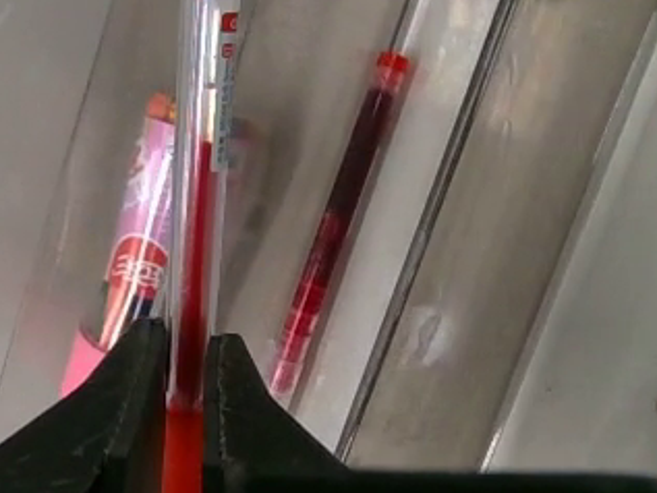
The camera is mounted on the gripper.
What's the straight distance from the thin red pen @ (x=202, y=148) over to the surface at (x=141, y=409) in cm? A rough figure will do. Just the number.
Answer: 5
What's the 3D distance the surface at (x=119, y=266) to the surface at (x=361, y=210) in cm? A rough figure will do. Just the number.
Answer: 9
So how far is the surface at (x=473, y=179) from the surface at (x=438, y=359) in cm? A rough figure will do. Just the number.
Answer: 4
